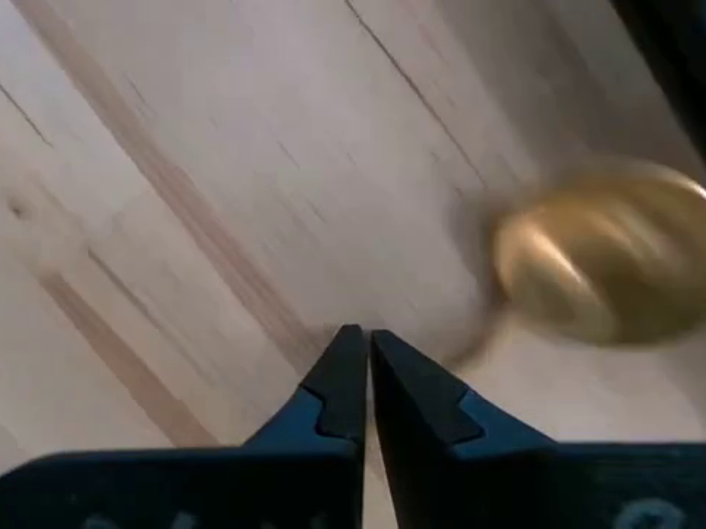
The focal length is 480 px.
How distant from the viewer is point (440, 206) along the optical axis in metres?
0.105

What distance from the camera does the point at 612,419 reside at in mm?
115

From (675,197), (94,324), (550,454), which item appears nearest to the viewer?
(550,454)

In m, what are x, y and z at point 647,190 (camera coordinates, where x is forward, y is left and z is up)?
(0.095, -0.058, 0.015)

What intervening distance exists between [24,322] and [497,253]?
0.416ft

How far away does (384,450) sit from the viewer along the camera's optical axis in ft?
0.292

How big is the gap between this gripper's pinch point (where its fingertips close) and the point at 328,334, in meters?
0.015

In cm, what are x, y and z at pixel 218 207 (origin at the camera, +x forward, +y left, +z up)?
(11.2, 3.2, 1.3)

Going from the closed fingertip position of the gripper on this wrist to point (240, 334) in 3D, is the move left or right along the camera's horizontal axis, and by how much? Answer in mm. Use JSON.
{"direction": "left", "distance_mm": 35}

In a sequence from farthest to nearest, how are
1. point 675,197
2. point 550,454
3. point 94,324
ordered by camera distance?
1. point 94,324
2. point 675,197
3. point 550,454

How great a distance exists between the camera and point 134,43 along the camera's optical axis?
0.103 metres

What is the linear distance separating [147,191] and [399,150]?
6.1cm

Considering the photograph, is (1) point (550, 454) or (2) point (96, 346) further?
(2) point (96, 346)

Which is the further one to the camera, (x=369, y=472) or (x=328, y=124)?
(x=369, y=472)

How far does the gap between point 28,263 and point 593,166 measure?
13.9 centimetres

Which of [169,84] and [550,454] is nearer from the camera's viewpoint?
[550,454]

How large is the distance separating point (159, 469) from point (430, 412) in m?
0.042

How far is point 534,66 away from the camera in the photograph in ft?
0.313

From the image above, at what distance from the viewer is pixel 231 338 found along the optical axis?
0.121m

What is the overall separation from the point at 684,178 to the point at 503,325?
0.152 feet

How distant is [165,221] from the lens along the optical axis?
0.115 m

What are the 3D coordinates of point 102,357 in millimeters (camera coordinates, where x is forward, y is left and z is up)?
(128, 69, -26)

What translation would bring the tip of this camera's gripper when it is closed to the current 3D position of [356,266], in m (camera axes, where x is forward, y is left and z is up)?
(0.002, 0.005, 0.018)

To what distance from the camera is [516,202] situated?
10.3 centimetres

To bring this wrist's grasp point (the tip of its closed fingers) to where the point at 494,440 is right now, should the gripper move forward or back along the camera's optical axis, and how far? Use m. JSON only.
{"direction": "back", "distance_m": 0.050}

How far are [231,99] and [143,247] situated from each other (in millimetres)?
43

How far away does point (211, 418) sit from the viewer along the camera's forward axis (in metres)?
0.130
